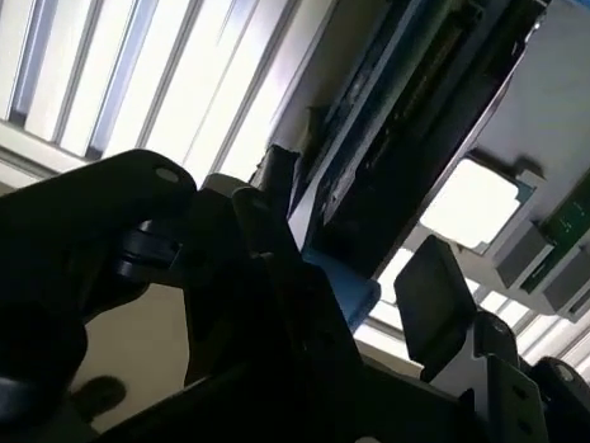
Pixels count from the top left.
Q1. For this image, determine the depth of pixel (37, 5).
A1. 0.247 m from the camera.

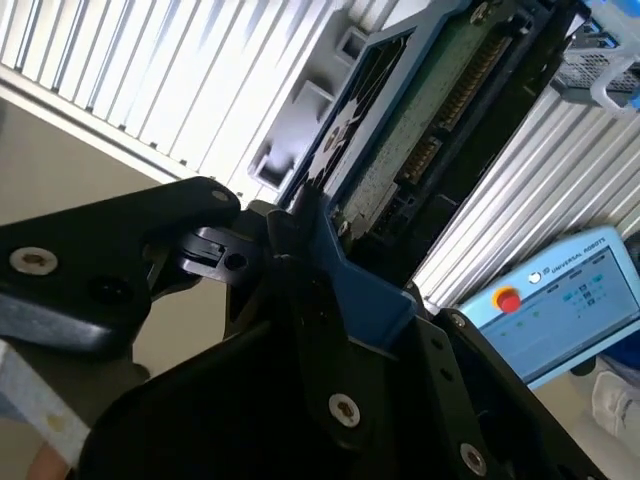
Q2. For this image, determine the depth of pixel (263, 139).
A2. 0.492 m from the camera.

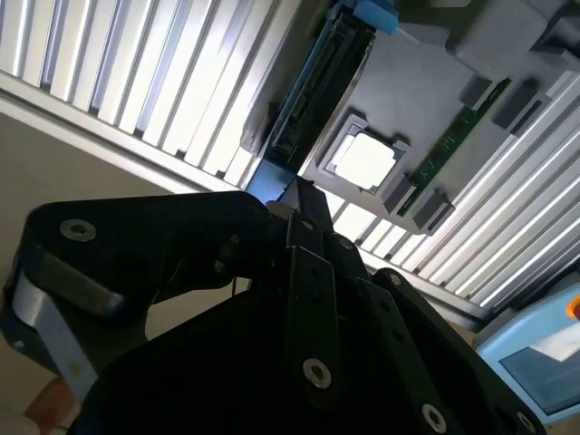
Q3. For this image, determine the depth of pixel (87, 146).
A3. 0.330 m from the camera.

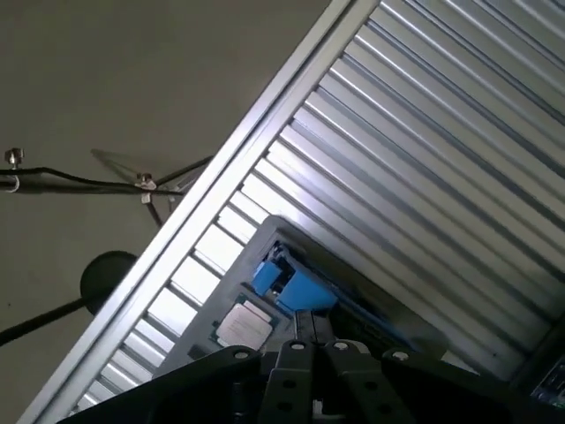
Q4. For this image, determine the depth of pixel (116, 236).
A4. 1.135 m from the camera.

